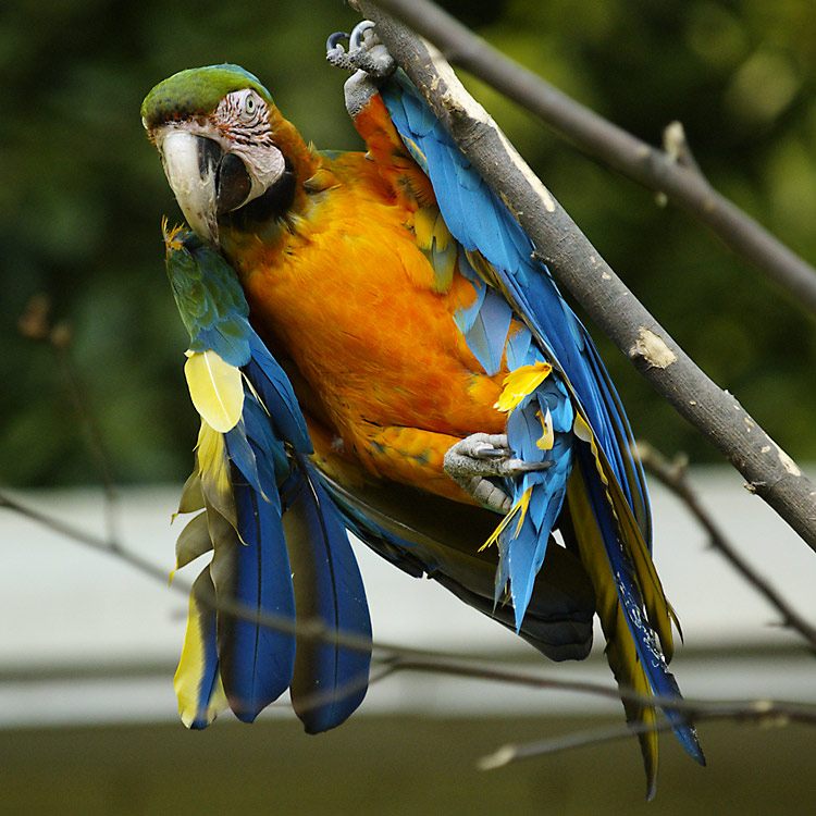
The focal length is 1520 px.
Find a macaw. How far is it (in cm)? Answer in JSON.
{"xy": [413, 372], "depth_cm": 104.0}
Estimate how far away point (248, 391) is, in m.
1.030
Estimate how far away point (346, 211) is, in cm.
104.8
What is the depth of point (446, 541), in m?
1.081
